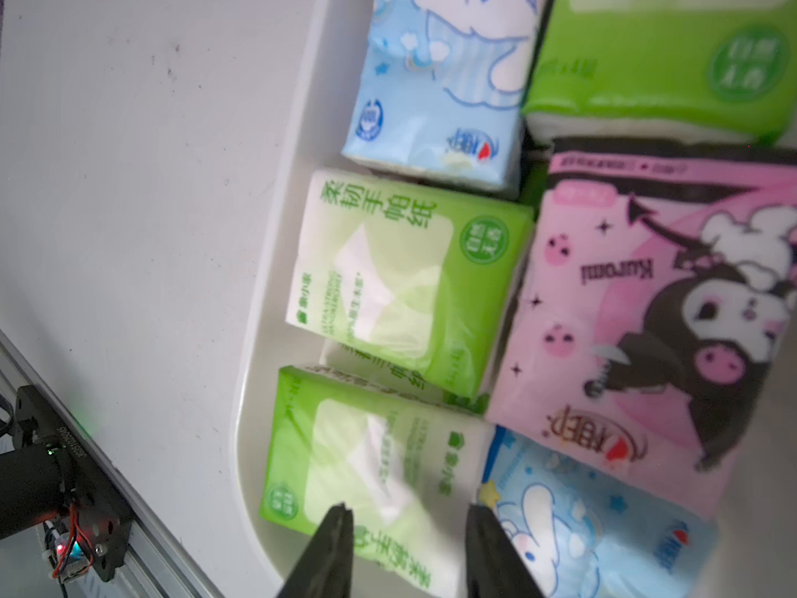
Which way should the end effector shift to line up with the pink packet near (674, 305), left or right?
Answer:
right
Estimate how far from the lens the blue packet near (433, 80) is. Give it in meters.
Answer:
0.099
Would lining up on the green packet near (363, 455) mean heading right?
Answer:
Nope.
What's the approach-axis offset to the pink packet near (674, 305) from the fingertips, in meters?
Answer:
0.009
Suppose you drive the end effector forward by 0.01 metres. Would you still come up short of the green packet near (363, 455)?
Answer:
Yep.
